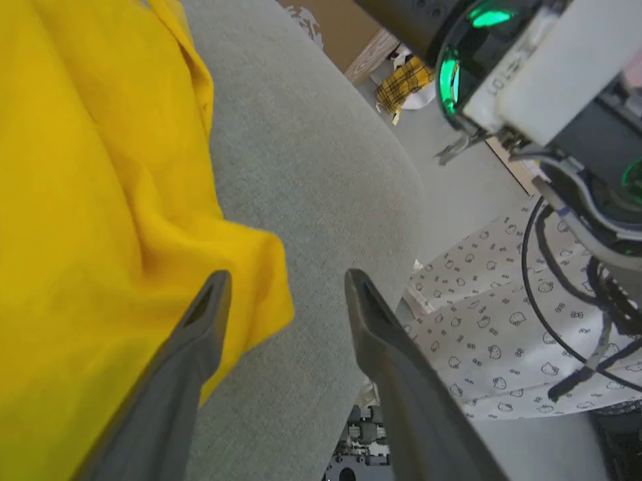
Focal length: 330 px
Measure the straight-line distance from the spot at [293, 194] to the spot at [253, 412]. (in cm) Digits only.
13.5
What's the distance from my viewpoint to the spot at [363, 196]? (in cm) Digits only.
28.4
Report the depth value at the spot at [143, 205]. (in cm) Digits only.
14.4
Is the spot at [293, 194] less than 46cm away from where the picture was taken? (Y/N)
Y
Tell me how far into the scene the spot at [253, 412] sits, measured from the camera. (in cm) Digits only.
15.6
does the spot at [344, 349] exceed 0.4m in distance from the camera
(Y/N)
N
